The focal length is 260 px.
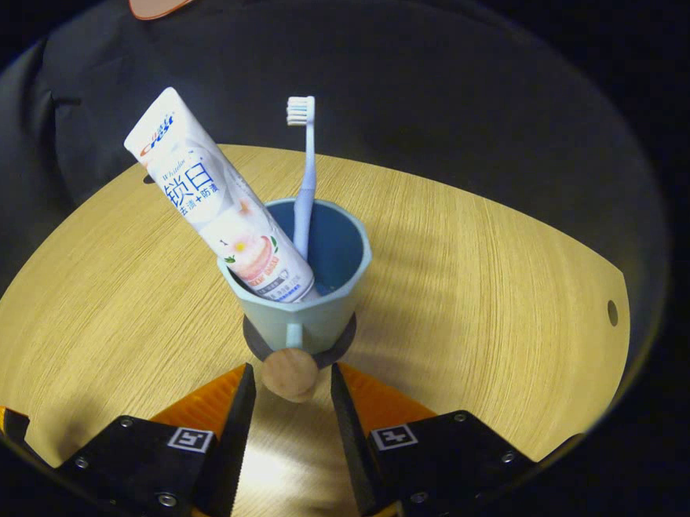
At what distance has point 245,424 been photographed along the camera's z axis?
3.18 inches

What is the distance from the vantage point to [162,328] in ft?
0.553

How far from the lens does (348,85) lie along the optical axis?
0.267 m

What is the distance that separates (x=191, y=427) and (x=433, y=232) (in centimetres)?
29.3

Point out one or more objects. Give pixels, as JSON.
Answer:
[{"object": "white toothpaste tube", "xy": [215, 195]}, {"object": "pale blue plastic cup", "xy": [325, 317]}, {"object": "pale blue toothbrush", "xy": [304, 183]}, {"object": "dark round coaster", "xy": [254, 347]}]

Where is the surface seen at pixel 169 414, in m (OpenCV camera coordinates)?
(-0.065, 0.073, 0.062)

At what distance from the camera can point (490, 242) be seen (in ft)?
0.937

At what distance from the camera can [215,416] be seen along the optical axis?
7.0 cm

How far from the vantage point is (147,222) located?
9.92 inches

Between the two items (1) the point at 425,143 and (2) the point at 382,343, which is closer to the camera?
(2) the point at 382,343

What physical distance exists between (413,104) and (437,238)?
0.678 ft

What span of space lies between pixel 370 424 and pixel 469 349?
0.156 meters

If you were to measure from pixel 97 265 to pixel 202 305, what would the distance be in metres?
0.177

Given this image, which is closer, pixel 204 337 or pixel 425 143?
pixel 204 337

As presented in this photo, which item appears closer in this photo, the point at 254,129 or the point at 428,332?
the point at 428,332

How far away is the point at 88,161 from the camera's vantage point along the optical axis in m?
0.339

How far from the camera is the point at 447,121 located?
0.279 metres

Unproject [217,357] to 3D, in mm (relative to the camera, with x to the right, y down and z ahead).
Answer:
(-97, 91, 165)
